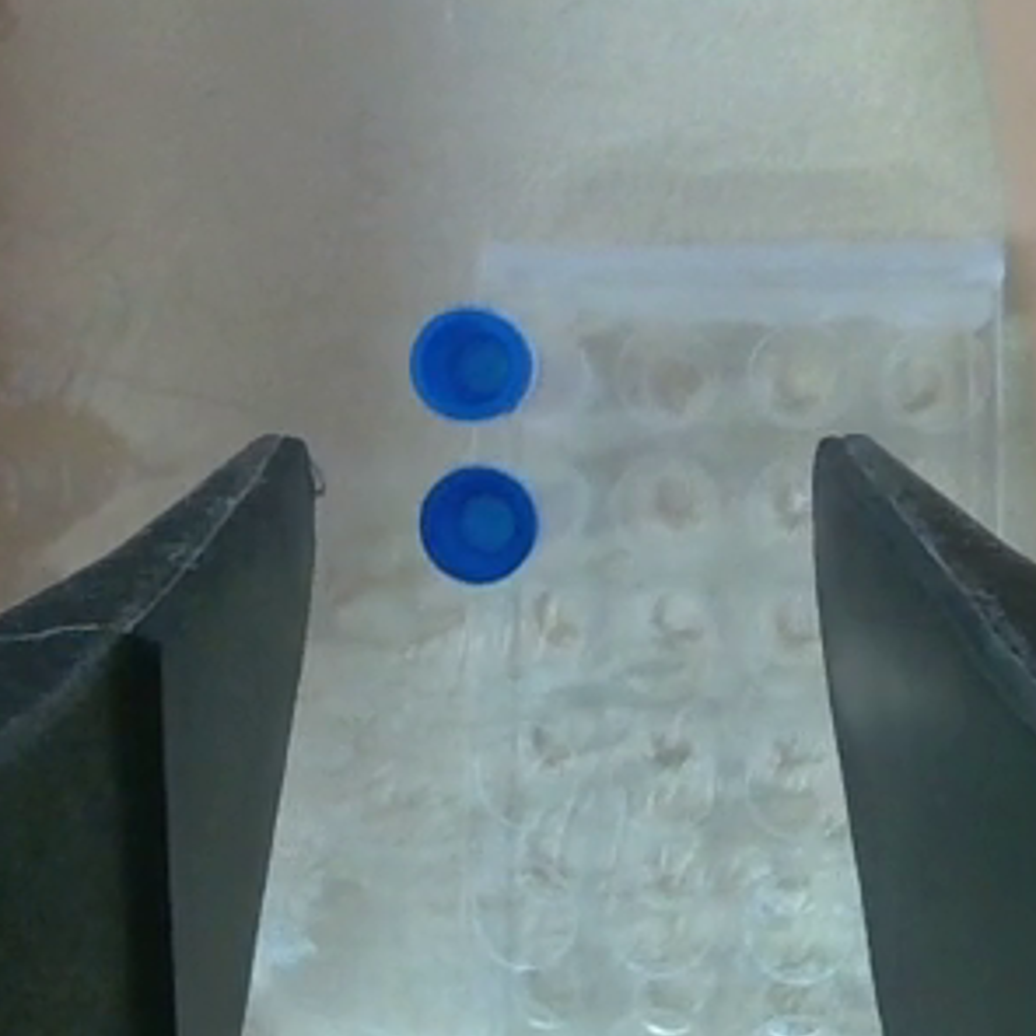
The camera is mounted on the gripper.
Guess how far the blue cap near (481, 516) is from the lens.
The picture puts the blue cap near (481, 516) at a depth of 0.165 m.
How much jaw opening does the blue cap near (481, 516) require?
A gripper closing on the blue cap near (481, 516) needs an opening of about 0.013 m.
